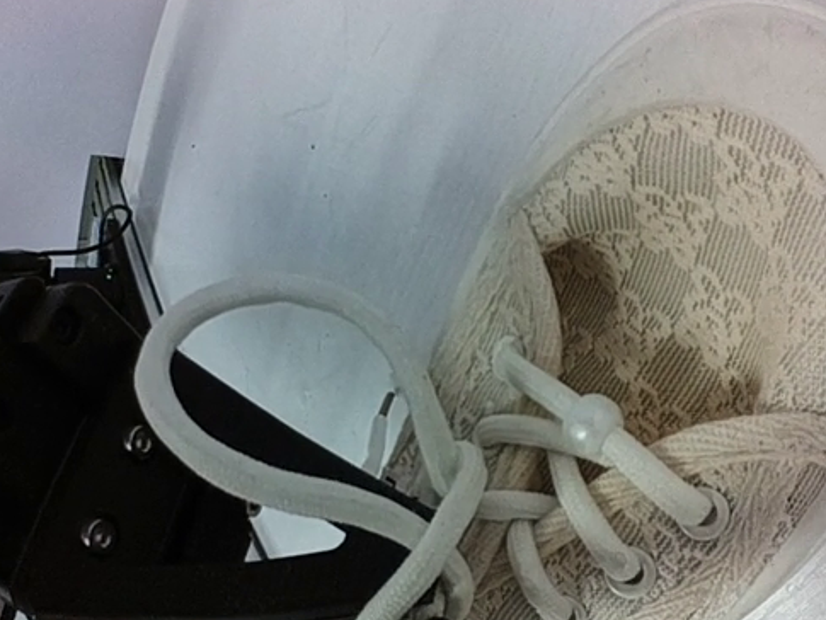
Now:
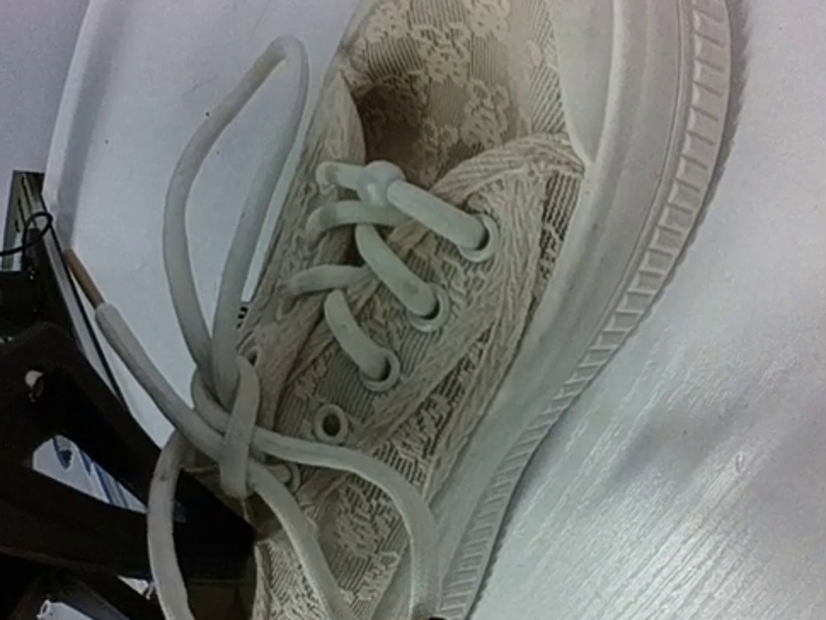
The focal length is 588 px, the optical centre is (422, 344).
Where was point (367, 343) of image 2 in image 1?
[553, 593]
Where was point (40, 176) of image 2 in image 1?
[119, 161]
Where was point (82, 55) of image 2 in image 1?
[166, 42]
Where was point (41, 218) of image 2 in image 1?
[121, 212]
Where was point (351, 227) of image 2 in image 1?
[545, 451]
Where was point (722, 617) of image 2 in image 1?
out of view
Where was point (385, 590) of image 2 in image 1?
out of view
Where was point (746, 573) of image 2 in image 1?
out of view
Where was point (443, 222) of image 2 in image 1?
[670, 499]
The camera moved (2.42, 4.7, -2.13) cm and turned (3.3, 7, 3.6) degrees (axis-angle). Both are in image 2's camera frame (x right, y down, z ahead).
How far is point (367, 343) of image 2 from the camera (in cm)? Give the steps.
In image 1: (553, 593)
Lens distortion: too large to triangulate
Estimated depth ≈ 11.2 cm
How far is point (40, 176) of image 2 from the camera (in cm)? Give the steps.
In image 1: (119, 161)
Lens distortion: too large to triangulate
Estimated depth ≈ 55.5 cm
